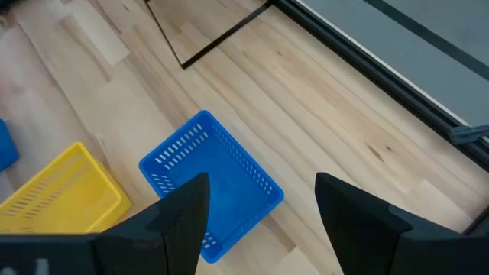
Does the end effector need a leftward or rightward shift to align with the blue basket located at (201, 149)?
The answer is left.
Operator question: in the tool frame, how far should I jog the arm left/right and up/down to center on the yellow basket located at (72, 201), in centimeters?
To center the yellow basket located at (72, 201) on the tool axis, the gripper moves 26.3 centimeters left and 16.0 centimeters down.
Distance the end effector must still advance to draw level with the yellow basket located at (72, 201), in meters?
Approx. 0.214 meters.
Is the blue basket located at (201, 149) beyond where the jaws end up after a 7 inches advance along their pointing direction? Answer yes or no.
Yes
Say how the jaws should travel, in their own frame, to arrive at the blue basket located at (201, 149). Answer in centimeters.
In the end effector's own frame, reaching the blue basket located at (201, 149) takes a move of 7.1 centimeters left, 8.8 centimeters down and 24.4 centimeters forward.
